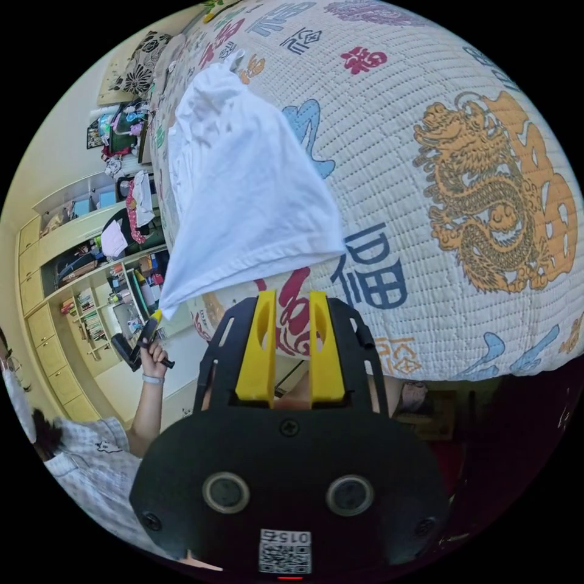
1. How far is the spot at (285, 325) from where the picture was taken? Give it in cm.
28.7 cm or so.
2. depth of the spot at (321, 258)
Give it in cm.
Depth: 19.7 cm.
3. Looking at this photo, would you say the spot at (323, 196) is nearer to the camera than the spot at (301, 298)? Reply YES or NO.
YES
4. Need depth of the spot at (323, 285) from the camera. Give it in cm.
The spot at (323, 285) sits about 21.5 cm away.
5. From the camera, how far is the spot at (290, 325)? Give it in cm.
28.0 cm from the camera.
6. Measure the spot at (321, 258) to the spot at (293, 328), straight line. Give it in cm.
Estimated: 12.9 cm.
